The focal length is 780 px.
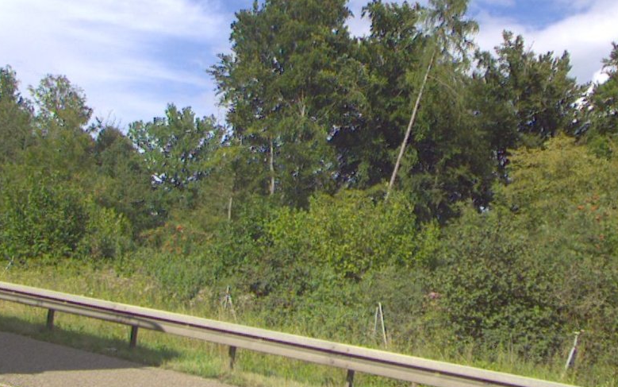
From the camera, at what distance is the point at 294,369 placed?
1251 cm

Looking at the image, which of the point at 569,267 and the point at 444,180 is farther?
the point at 444,180

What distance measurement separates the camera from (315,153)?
5672cm

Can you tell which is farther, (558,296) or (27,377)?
(558,296)

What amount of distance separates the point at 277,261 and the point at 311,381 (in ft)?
35.1

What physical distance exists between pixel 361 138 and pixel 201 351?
48.4 meters

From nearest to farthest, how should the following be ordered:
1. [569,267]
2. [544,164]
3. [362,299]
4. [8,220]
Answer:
[569,267] < [362,299] < [8,220] < [544,164]

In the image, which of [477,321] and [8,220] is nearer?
[477,321]

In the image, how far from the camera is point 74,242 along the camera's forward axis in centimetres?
2523

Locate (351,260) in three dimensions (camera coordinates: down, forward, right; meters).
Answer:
(2.08, 25.23, 1.36)

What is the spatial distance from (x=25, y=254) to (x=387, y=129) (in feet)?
167

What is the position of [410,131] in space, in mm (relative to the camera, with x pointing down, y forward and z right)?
(-4248, 57830, 7454)

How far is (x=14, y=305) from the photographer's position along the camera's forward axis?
646 inches

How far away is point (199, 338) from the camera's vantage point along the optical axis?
11294 mm

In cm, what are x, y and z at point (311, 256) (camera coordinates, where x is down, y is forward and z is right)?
(175, 2242, 8)

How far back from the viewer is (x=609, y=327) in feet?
53.7

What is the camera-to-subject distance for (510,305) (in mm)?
16287

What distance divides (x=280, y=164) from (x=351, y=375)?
51510 mm

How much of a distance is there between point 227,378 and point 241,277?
12825mm

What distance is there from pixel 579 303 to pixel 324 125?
42663mm

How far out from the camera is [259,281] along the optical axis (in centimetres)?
2131

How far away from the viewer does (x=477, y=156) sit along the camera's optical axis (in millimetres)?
62772

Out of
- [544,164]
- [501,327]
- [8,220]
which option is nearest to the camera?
[501,327]
